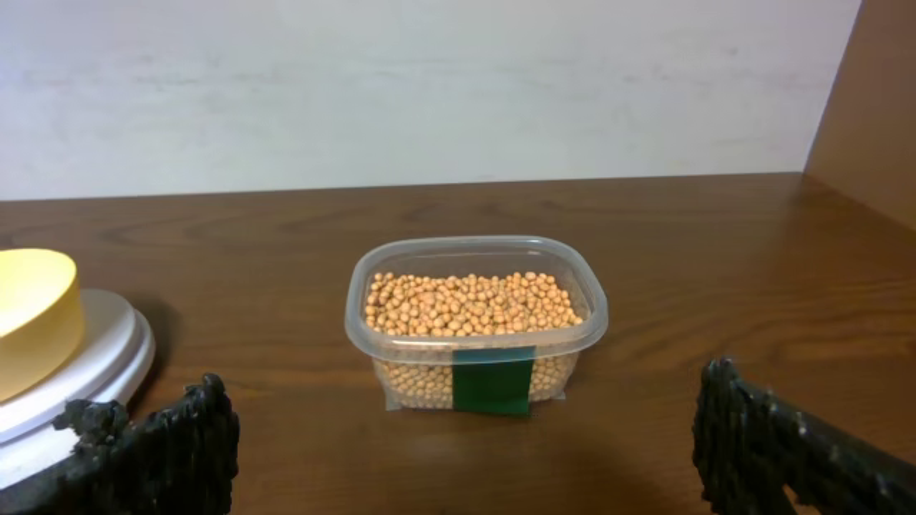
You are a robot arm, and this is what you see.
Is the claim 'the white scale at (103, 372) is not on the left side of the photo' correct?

no

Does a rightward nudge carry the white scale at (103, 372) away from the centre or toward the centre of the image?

toward the centre

